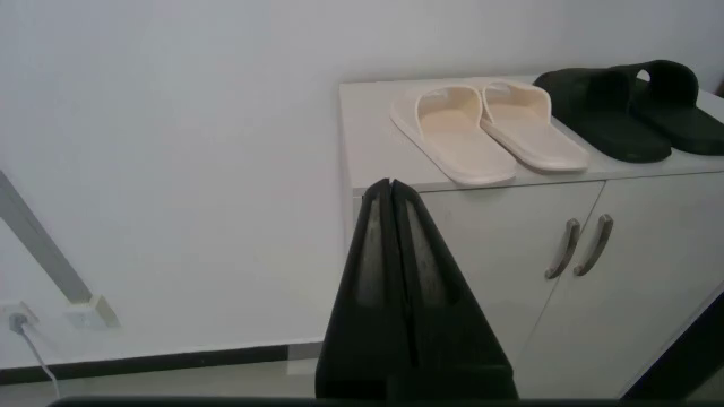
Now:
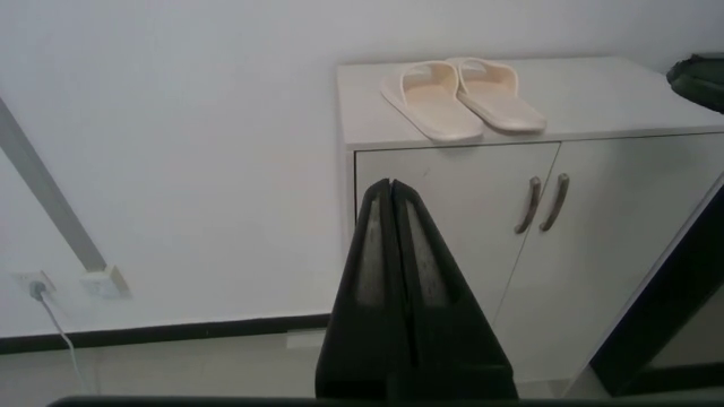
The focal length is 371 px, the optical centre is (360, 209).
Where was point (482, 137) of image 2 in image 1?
[514, 178]
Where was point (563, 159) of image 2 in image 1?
[607, 200]
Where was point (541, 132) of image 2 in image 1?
[583, 172]
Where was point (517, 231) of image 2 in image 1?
[549, 276]
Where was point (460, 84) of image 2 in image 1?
[485, 110]
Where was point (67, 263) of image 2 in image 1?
[48, 295]
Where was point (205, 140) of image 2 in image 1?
[195, 165]
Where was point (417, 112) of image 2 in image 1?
[437, 146]
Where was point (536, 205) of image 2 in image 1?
[573, 248]
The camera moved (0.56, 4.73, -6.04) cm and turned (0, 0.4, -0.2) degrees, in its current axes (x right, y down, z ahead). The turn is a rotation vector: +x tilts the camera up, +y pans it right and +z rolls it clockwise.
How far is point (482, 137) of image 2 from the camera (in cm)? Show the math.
Match in image 1: (514, 178)
Lens distortion: small
Without the rotation = (514, 178) rotated by (0, -0.4, 0.2) degrees = (511, 179)
Disparity in y = 179 − 137 = 42 px
Pixels from centre = 179 − 209 = -30 px
Depth = (focal length × move down − pixels from centre × move ahead) ÷ disparity = (371 × 4.73 − (-30) × (-6.04)) ÷ 42 = (1754.83 − 181.2) ÷ 42 = 1573.63 ÷ 42 = 37.5 cm
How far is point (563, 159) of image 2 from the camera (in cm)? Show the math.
Match in image 1: (607, 200)
Lens distortion: small
Without the rotation = (607, 200) rotated by (0, -0.4, 0.2) degrees = (603, 201)
Disparity in y = 201 − 159 = 42 px
Pixels from centre = 201 − 209 = -8 px
Depth = (focal length × move down − pixels from centre × move ahead) ÷ disparity = (371 × 4.73 − (-8) × (-6.04)) ÷ 42 = (1754.83 − 48.32) ÷ 42 = 1706.51 ÷ 42 = 40.6 cm
